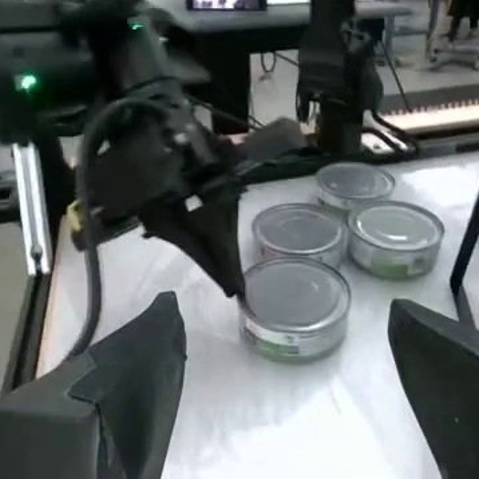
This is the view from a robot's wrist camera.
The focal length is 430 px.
Would the NumPy slice img[:, img.shape[1] // 2:] include the silver-grey lid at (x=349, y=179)?
Yes.
Which way should the silver-grey lid slide to reach the farther side edge of the photo, right or left?
Left.
